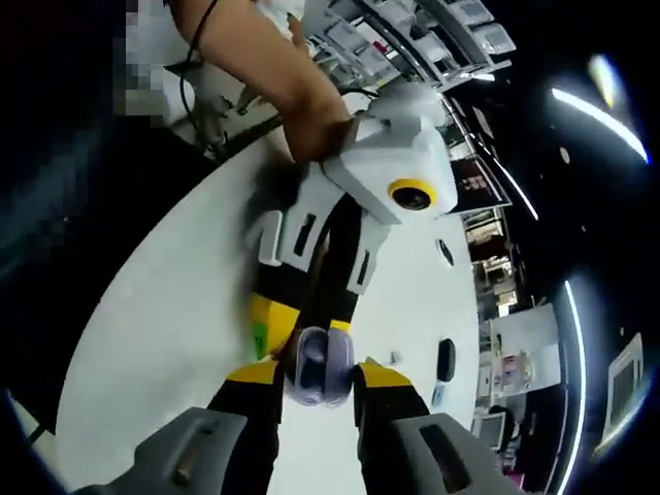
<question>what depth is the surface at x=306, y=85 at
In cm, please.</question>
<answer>~13.9 centimetres</answer>
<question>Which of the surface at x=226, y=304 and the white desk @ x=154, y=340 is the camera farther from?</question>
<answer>The surface at x=226, y=304</answer>
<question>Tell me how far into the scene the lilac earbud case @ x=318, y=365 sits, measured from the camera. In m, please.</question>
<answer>~0.114 metres</answer>
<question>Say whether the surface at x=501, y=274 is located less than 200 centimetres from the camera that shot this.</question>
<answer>No</answer>
